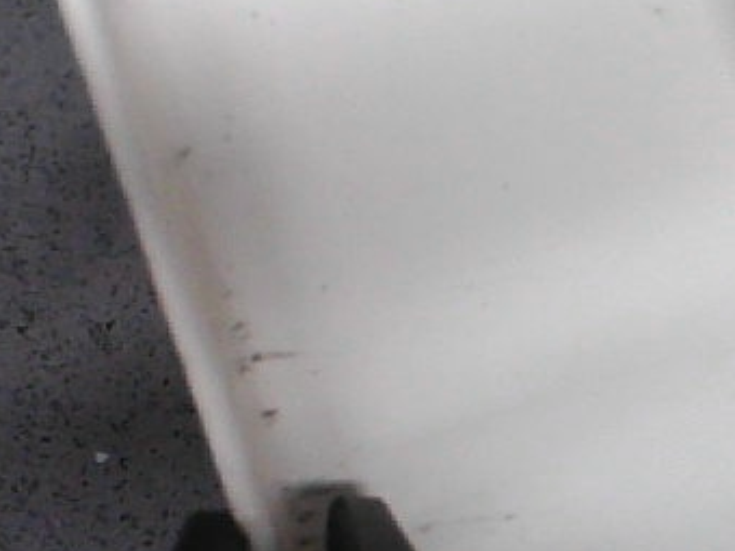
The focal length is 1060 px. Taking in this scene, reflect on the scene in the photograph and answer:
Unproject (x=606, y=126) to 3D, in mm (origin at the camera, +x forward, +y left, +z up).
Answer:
(127, -27, 17)

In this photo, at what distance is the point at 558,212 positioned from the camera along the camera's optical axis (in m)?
0.13

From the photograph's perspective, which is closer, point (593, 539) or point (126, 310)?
point (593, 539)

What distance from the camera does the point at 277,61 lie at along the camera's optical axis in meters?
0.12

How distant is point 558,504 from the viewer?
13.1 cm

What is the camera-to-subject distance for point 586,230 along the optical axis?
12.9 cm

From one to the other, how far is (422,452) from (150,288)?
0.562ft

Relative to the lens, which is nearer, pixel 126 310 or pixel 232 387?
pixel 232 387

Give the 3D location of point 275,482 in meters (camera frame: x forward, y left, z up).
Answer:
(0.127, 0.011, -0.025)

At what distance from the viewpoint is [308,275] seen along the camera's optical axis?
4.99 inches

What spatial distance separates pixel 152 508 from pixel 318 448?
0.16 m

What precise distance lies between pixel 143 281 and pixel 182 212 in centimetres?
16.6

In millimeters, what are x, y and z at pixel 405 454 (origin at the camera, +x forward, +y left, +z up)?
(129, -5, -22)

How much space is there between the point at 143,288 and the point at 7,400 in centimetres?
4.6

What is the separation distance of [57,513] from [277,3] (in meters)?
0.19

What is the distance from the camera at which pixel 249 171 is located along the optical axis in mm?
125

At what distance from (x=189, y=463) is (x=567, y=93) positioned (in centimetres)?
18.2

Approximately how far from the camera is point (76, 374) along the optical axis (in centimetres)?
27.7

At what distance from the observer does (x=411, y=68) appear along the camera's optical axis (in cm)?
12.6

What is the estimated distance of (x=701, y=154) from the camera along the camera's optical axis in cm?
12.8

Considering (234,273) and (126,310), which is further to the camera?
(126,310)
